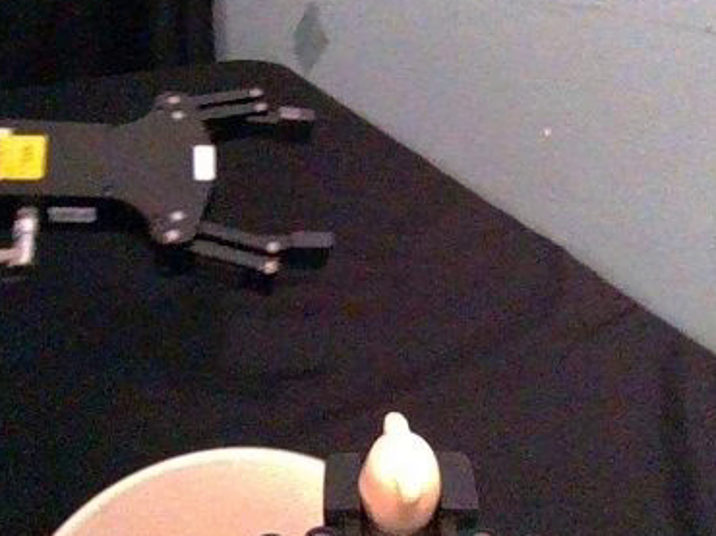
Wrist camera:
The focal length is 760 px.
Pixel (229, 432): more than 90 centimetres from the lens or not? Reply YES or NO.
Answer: NO
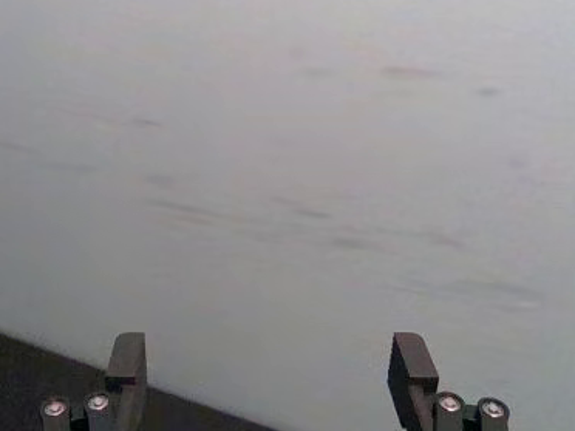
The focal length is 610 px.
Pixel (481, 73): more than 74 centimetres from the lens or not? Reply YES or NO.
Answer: NO
